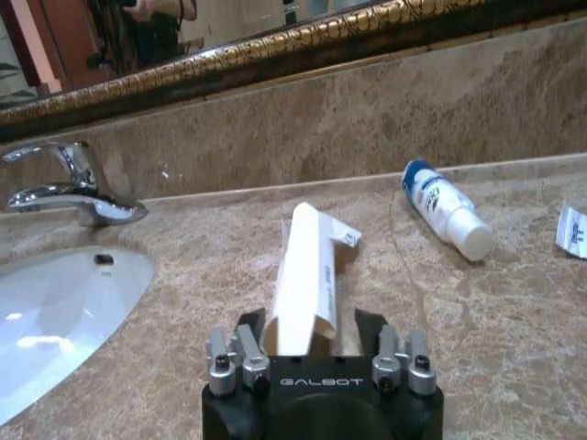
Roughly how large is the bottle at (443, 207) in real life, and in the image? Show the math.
True span ≈ 12.5 cm
Edges: (405, 170), (488, 252)
Apparent span = √((488 - 405)² + (252 - 170)²) = 117 px
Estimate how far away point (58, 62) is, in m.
1.99
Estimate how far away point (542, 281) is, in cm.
23.1
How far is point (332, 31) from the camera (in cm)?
40.7
